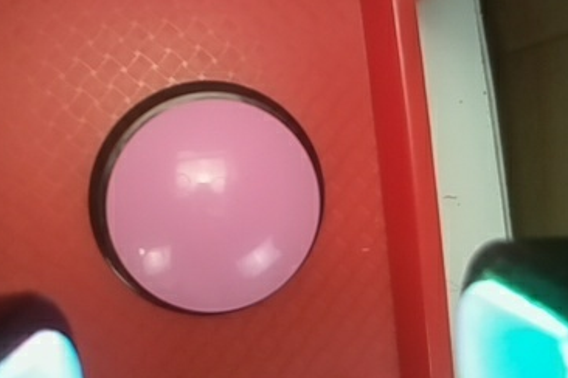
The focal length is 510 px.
(1) In the real world, how wide is the pink button at <211, 205>?
A. 0.15 meters
B. 0.08 meters
C. 0.05 meters
D. 0.03 meters
Solution: B. 0.08 meters
